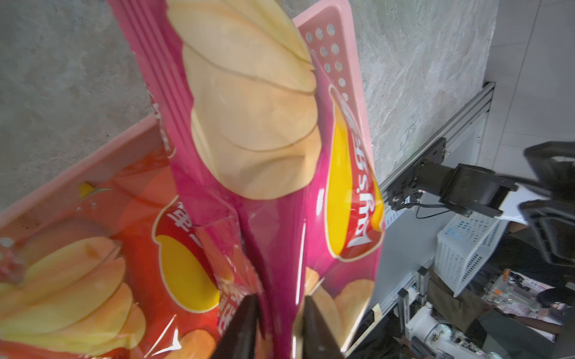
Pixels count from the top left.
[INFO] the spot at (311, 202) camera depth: 2.9 in
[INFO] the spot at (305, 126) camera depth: 2.8 in
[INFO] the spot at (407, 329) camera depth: 33.1 in
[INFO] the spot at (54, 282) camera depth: 2.9 in
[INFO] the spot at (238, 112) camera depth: 2.6 in
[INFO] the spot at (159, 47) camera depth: 2.4 in
